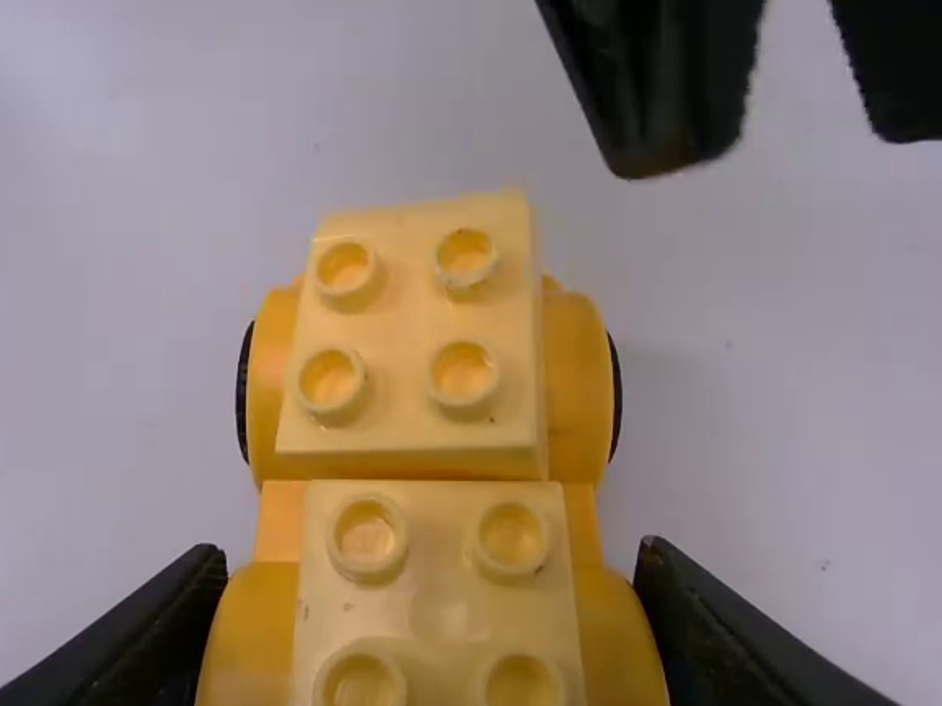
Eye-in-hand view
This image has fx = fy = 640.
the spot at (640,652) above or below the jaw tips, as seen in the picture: below
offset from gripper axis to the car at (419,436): left by 0.1 centimetres, up by 2.9 centimetres
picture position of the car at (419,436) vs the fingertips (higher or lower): higher
